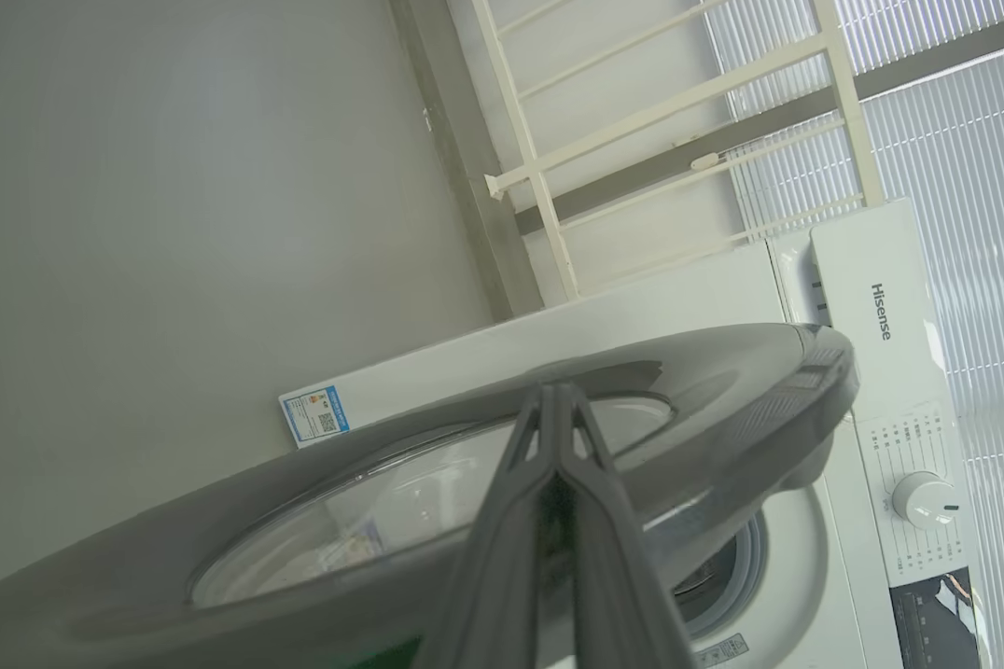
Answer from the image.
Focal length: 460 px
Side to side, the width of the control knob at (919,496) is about 6.3 cm.
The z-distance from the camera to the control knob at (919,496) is 44.8 cm.
